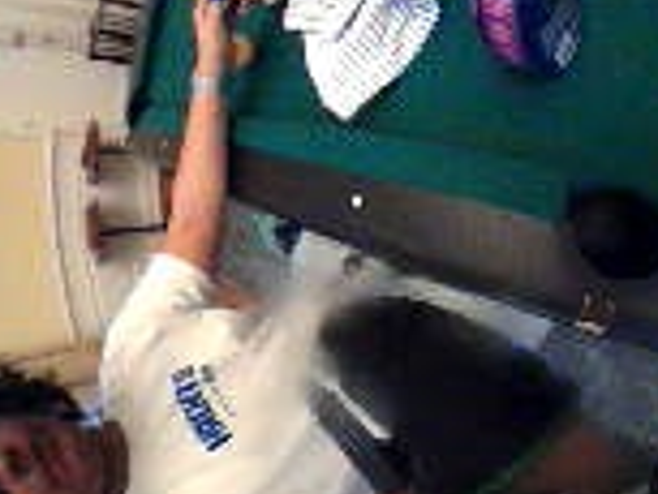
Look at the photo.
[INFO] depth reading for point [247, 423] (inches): 13.6
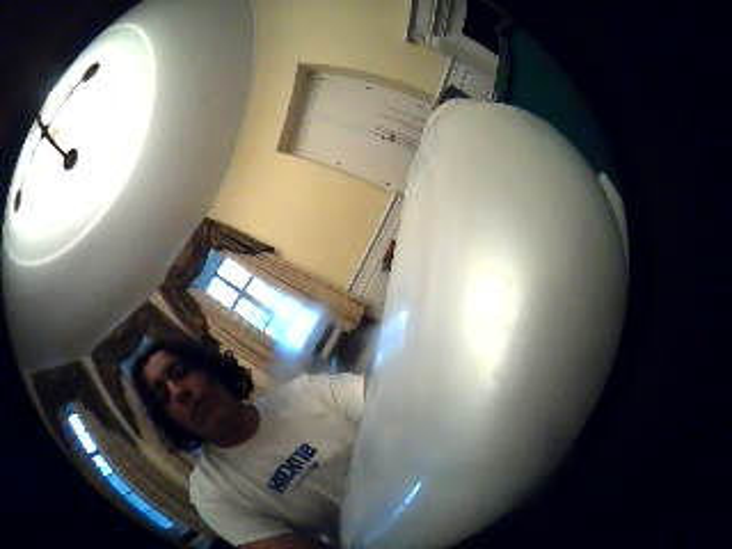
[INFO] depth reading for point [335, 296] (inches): 86.7
